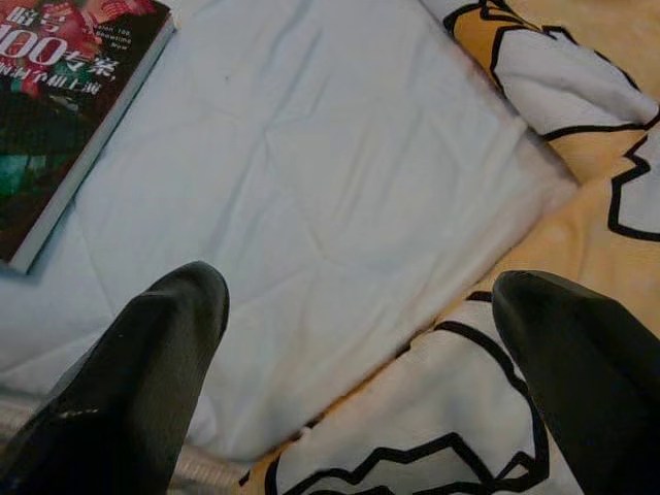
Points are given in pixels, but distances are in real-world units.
Straight-line distance, pixel column 57, row 311 to pixel column 283, row 127: 16.0 cm.
In this image, the depth of pixel column 632, row 209 is roughly 21.3 cm.
The camera is separated from pixel column 180, row 218 by 22.7 cm.
